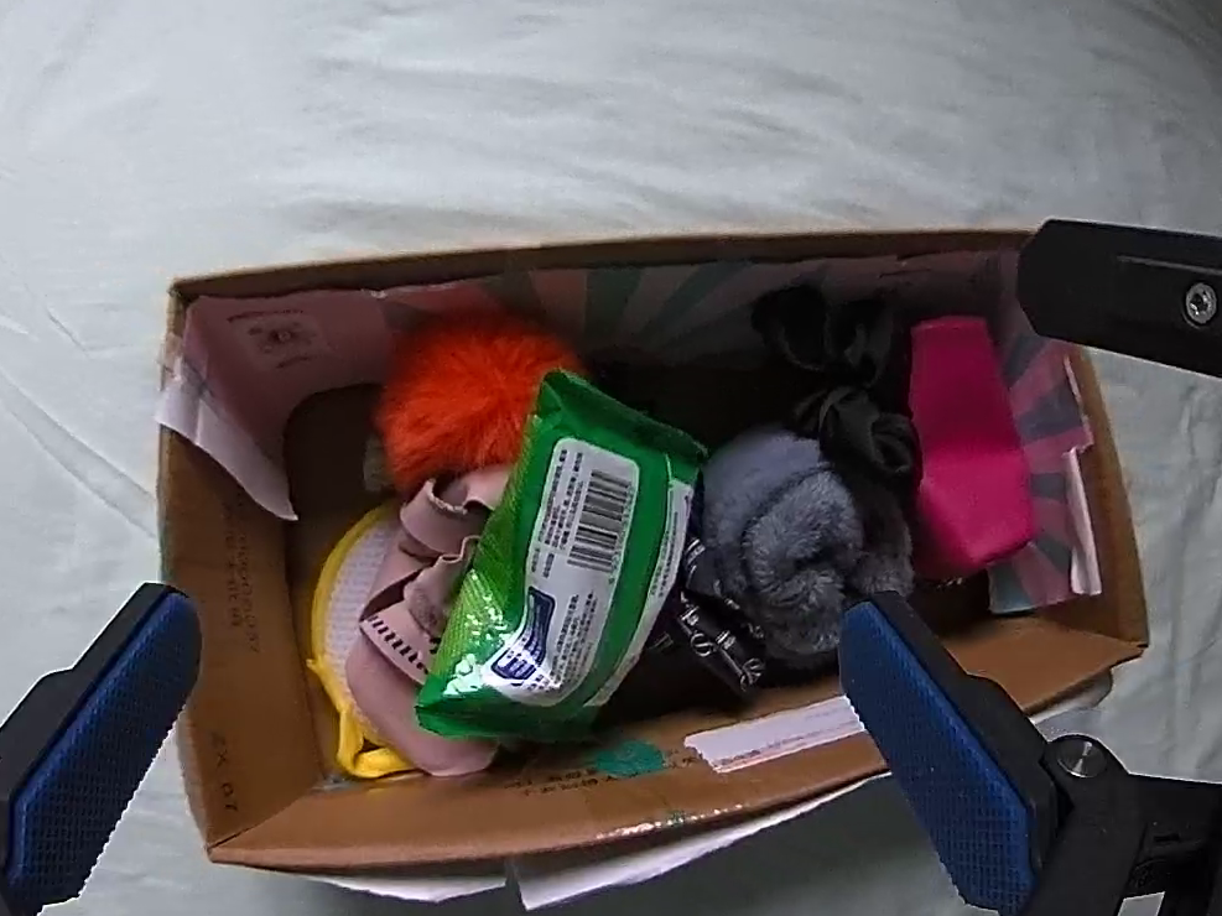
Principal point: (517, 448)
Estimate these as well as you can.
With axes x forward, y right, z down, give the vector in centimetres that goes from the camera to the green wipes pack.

20.4, 1.5, 5.0

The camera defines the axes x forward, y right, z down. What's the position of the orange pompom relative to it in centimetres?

22.9, -1.9, 0.5

